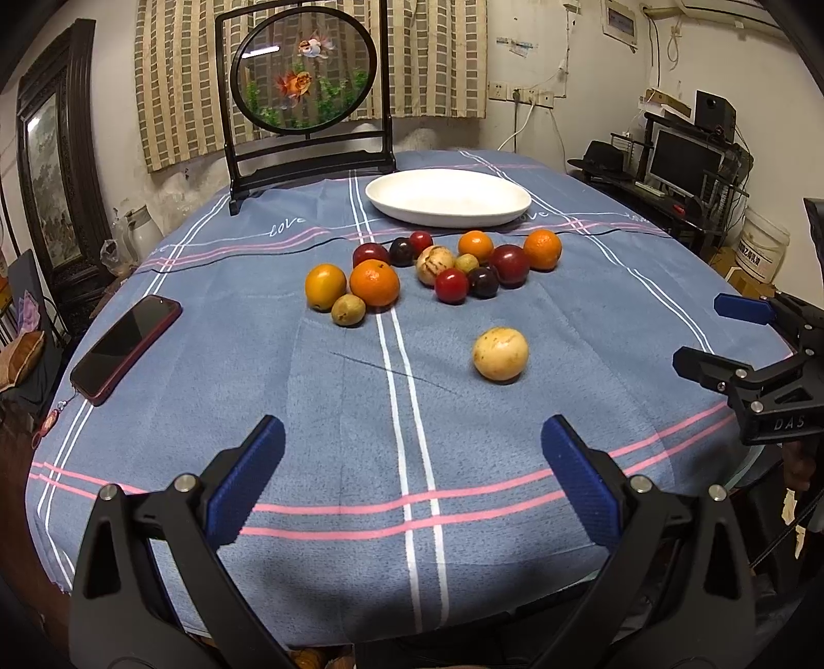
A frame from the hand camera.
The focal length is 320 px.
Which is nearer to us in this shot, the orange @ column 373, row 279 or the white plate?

the orange

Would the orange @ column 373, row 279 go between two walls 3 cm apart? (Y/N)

N

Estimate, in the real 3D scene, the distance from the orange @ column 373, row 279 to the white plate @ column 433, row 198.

30.2 cm

